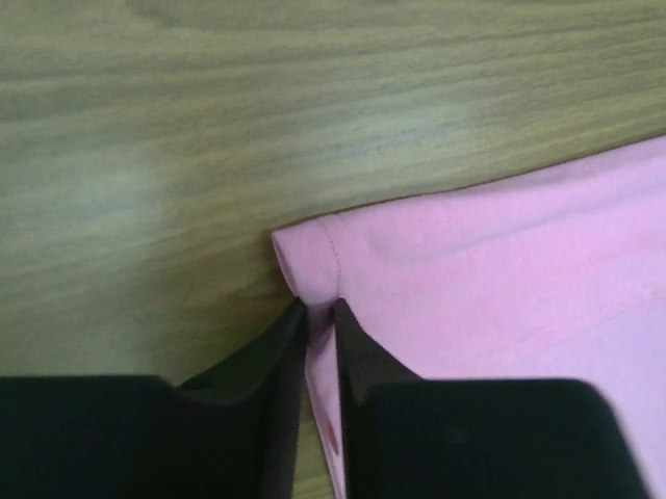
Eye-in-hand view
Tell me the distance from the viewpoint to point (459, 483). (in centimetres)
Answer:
2.9 cm
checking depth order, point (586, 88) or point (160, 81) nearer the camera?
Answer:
point (160, 81)
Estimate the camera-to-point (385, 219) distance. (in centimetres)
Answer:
15.2 cm
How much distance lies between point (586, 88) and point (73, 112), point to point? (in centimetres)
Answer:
19.5 cm
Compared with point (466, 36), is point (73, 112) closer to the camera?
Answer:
yes
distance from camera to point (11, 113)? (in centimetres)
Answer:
11.5 cm
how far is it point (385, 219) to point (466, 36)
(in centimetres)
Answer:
7.6 cm
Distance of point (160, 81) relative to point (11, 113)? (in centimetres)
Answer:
4.2 cm
